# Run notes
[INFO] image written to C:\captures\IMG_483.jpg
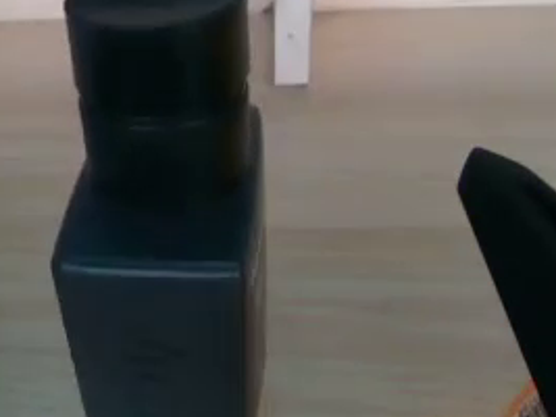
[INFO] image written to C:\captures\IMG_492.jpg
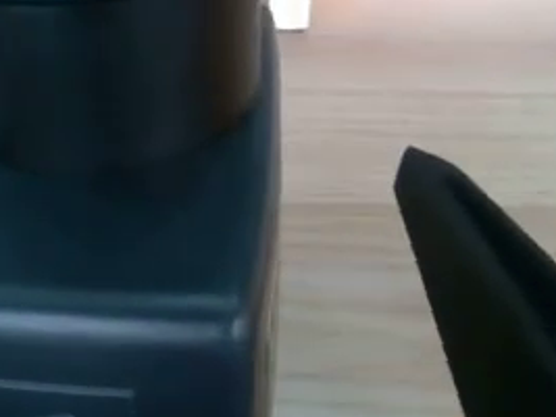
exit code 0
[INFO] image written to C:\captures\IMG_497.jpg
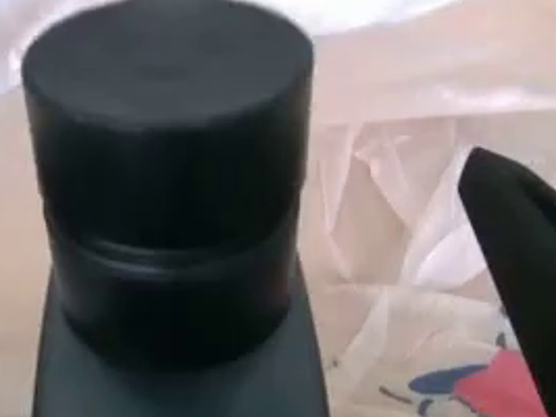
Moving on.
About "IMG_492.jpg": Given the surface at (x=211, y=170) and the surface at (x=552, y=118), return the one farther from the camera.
The surface at (x=552, y=118).
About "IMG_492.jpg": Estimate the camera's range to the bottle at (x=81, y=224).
Approx. 5.7 cm.
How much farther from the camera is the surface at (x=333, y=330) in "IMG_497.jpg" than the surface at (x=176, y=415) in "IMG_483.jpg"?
8.9 cm.
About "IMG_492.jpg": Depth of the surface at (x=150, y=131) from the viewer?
Approx. 6.2 cm.
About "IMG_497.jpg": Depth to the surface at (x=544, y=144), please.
Approx. 23.9 cm.
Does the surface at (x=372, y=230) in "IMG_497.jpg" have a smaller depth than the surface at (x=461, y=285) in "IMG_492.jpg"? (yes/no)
No.
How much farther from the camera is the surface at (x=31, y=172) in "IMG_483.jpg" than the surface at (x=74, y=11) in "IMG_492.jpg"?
25.3 cm.
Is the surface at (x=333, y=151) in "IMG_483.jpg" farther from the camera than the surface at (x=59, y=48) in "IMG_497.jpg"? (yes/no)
Yes.
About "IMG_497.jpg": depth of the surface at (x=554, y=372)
Approx. 10.2 cm.
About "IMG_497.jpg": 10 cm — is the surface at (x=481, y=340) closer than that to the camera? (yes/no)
No.
